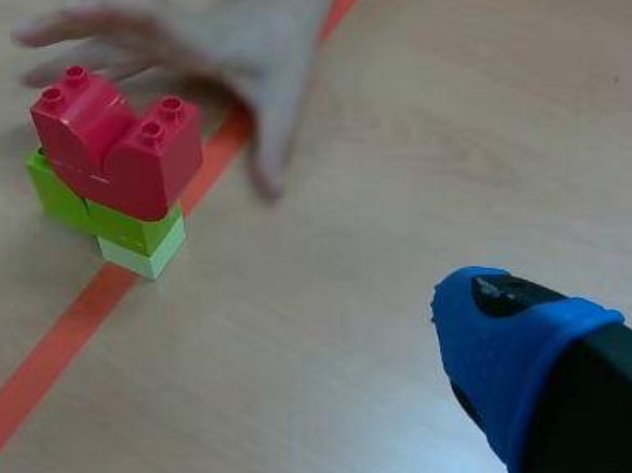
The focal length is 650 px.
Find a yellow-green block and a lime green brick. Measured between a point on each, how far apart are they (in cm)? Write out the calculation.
Yellow-green block: pixel (62, 204), depth ≈ 31.7 cm
Lime green brick: pixel (134, 235), depth ≈ 30.5 cm
Gap across the image ≈ 4.1 cm
Depth gap = 31.7 - 30.5 = 1.2 cm
Total distance = sqrt(gap across the image^2 + depth gap^2) = sqrt(4.1^2 + 1.2^2) = 4.3 cm
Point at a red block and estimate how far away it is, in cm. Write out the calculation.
Position in the image: (128, 162)
Edge pixels: (31, 109), (193, 172)
Size in pixels = sqrt((193 - 31)^2 + (172 - 109)^2) = 174 px
Physical size ≈ 7.2 cm
Distance = focal length * physical size / size in pixels = 650 * 7.2 / 174 = 26.9 cm
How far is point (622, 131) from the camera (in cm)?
38.1
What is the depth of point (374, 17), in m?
0.45
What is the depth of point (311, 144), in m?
0.38
